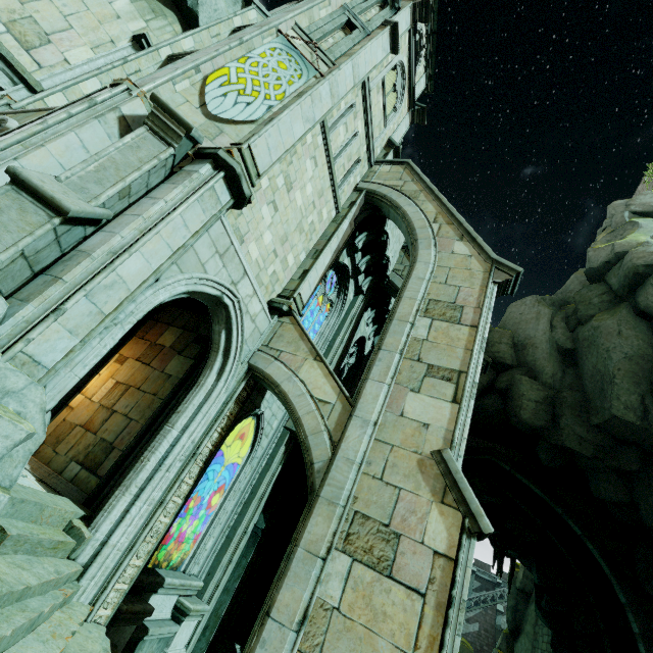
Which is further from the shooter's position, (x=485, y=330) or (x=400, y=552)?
(x=485, y=330)

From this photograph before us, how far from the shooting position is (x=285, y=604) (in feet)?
16.5

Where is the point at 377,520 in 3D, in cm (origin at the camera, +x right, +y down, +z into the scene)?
(87, 333, 559)

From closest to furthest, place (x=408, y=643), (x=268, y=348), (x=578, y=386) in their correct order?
(x=408, y=643), (x=268, y=348), (x=578, y=386)

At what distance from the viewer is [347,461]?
245 inches

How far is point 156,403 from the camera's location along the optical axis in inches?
351

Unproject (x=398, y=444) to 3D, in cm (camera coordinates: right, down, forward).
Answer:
(140, 229, 635)

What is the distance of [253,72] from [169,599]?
12697 mm

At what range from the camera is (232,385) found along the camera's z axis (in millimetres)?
7883

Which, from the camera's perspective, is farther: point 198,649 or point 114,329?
point 198,649

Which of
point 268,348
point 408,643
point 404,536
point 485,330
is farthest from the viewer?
point 268,348

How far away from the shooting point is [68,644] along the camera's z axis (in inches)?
187

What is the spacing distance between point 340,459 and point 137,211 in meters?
5.59

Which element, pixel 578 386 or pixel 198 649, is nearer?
pixel 198 649

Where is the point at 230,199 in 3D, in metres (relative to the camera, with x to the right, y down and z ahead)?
(-1.89, -2.49, 6.41)

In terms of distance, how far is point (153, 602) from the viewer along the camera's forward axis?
7438 mm

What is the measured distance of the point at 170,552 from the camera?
384 inches

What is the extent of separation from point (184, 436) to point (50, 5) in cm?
1153

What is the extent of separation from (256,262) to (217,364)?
2789 mm

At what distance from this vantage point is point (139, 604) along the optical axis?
652cm

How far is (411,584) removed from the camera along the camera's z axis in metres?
4.98

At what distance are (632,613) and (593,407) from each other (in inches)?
328

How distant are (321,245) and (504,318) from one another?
1491 cm
